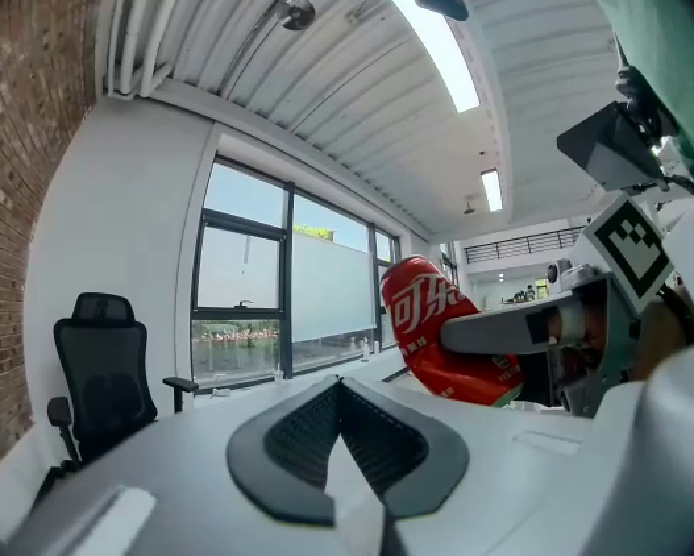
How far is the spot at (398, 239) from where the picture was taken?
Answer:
393.7 cm
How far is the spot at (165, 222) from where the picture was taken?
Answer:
98.0 cm
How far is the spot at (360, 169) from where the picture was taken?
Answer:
238.4 cm
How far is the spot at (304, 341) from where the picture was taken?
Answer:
205.7 cm
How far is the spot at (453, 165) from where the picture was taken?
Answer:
222.8 cm
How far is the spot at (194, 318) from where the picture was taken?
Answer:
125.9 cm
